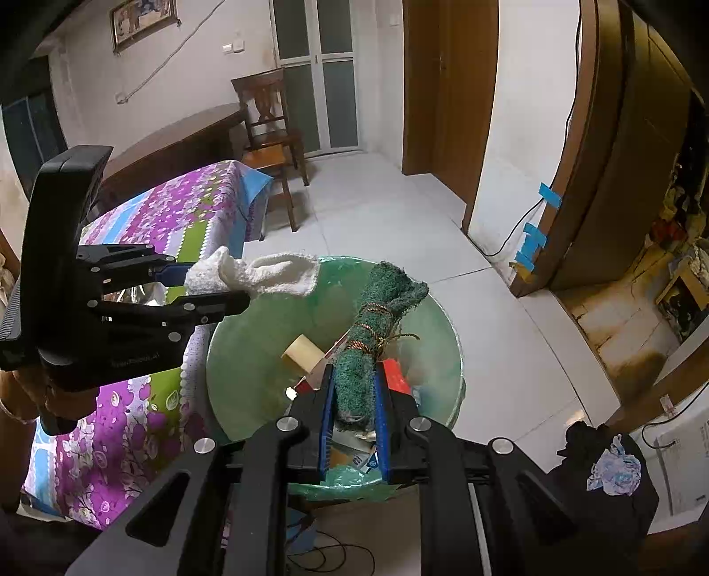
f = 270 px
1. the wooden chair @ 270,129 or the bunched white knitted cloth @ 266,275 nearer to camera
the bunched white knitted cloth
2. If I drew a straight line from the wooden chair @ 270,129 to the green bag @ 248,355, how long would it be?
2780 mm
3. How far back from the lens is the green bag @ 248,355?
319 mm
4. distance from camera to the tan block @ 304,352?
359 mm
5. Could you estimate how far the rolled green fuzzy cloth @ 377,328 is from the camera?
133 mm
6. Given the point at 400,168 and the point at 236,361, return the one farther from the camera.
the point at 400,168
